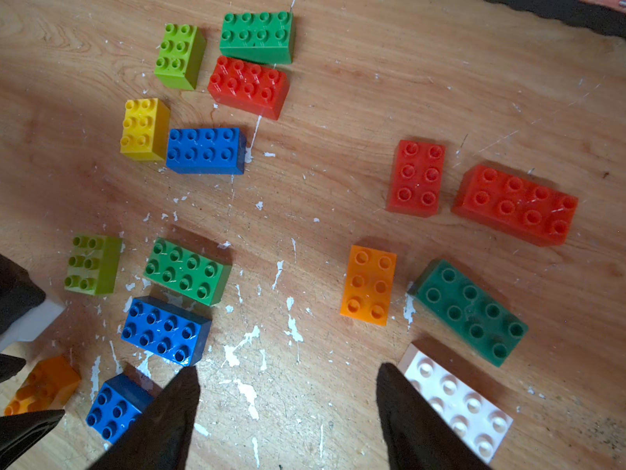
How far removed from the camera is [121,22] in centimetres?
26.4

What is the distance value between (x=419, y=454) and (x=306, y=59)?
10.44 inches

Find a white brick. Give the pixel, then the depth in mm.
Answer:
(457, 401), 178 mm

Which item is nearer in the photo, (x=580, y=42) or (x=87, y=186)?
(x=580, y=42)

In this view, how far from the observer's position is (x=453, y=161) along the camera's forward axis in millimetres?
217

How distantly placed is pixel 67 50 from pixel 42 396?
1.078ft

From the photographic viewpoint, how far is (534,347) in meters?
0.197

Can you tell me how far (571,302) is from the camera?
7.82 inches

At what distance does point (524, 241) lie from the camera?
206 mm

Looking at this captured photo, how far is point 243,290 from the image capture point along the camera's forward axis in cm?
21.8

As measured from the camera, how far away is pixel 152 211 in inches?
9.23

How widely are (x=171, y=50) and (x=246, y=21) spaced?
75 millimetres

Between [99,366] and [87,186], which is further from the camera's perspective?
[87,186]

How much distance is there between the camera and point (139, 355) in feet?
0.717

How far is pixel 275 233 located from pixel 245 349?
92mm

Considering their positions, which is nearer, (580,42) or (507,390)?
(507,390)

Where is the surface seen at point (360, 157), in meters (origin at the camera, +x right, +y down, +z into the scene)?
(0.038, -0.061, 0.224)

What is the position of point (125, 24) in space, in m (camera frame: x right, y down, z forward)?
(-0.204, -0.213, 0.263)
